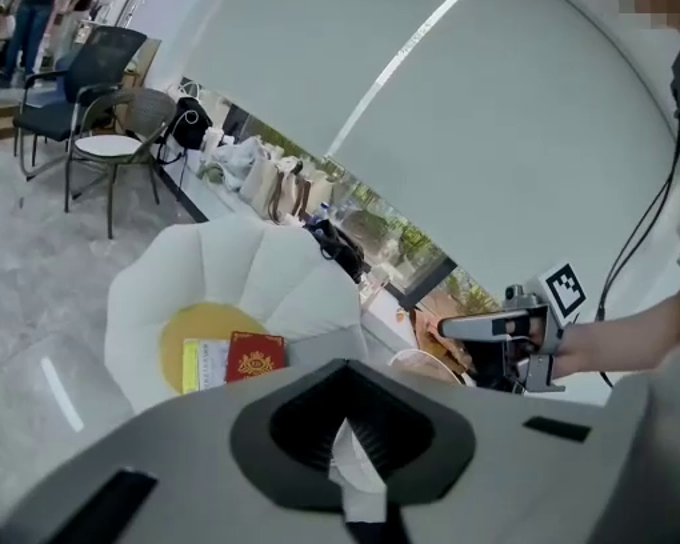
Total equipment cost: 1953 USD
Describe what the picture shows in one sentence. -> A wide-angle view from a gripper shows a white petal-shaped cushion with a yellow center holding a red booklet and another printed item, with chairs on the left, bags along a window ledge, and a person's arm with a second gripper device on the right.
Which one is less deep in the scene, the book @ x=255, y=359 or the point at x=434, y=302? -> The book @ x=255, y=359.
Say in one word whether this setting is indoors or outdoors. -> Indoors
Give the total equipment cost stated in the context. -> 1953 USD
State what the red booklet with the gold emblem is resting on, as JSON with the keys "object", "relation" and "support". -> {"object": "red booklet", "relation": "on", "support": "flower-shaped cushion"}
